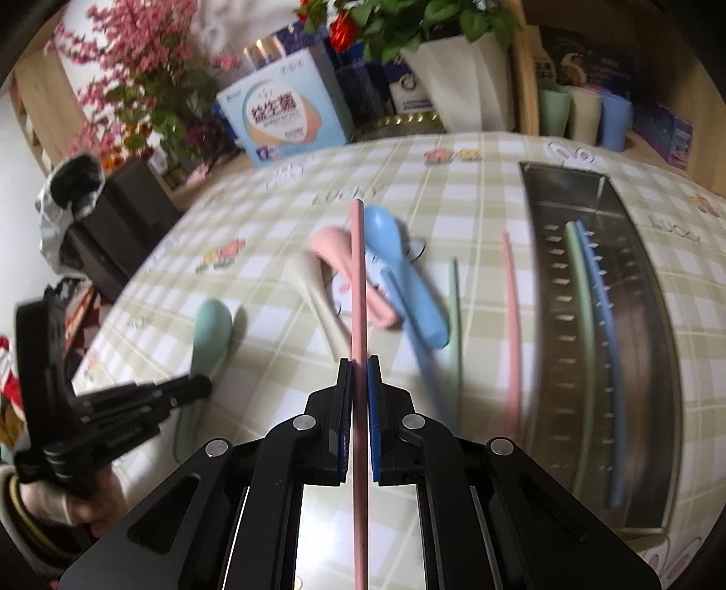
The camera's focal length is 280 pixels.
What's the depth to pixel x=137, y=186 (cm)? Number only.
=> 55.3
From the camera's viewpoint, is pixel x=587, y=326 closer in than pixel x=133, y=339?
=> Yep
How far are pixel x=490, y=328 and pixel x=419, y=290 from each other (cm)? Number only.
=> 5.3
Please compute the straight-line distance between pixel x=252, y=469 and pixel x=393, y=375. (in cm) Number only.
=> 11.6
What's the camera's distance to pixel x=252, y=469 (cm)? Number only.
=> 6.3
